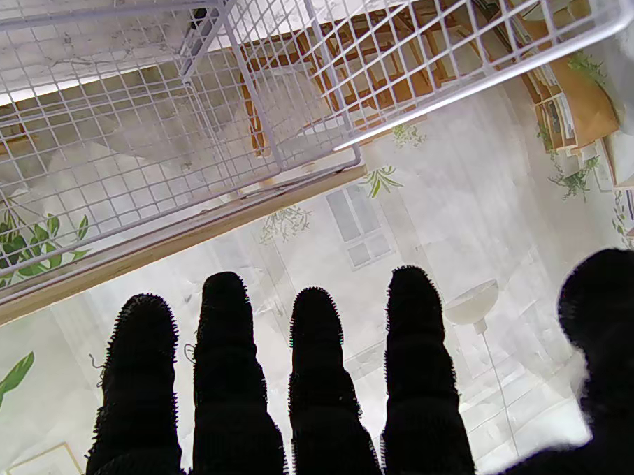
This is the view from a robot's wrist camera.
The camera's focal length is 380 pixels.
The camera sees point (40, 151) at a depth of 0.60 m.
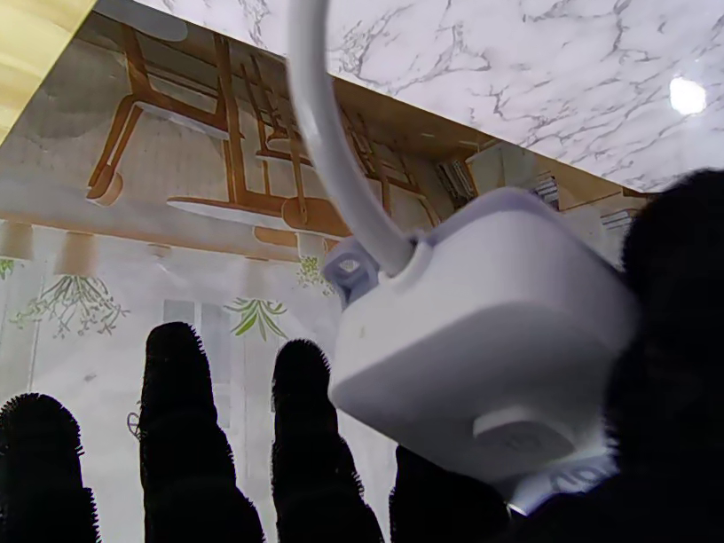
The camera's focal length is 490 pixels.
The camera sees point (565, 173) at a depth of 1.19 m.
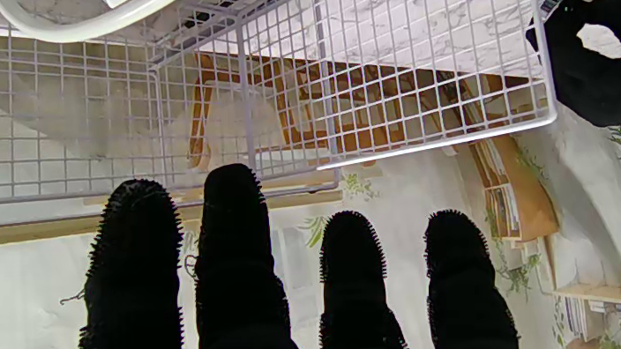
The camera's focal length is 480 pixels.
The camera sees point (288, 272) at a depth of 0.78 m.
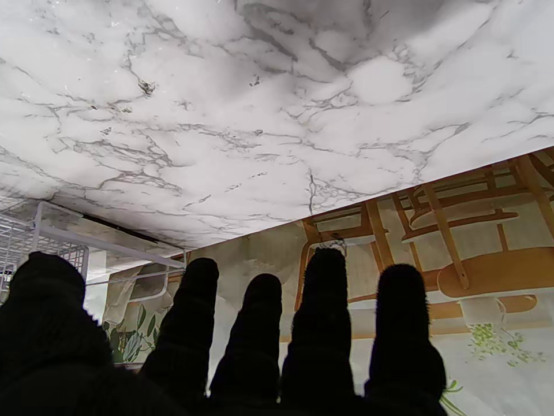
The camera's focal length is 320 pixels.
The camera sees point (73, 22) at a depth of 0.14 m.
